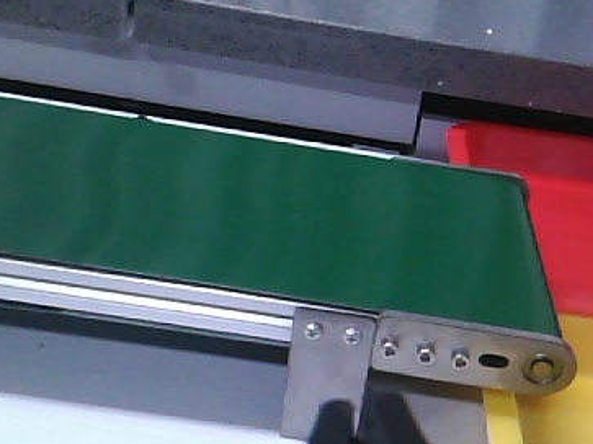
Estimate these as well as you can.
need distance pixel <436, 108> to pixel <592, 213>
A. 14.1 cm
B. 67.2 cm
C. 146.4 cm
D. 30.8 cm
A
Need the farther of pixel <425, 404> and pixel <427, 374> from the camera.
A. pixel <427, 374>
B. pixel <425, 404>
B
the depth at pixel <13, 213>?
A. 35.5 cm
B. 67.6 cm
A
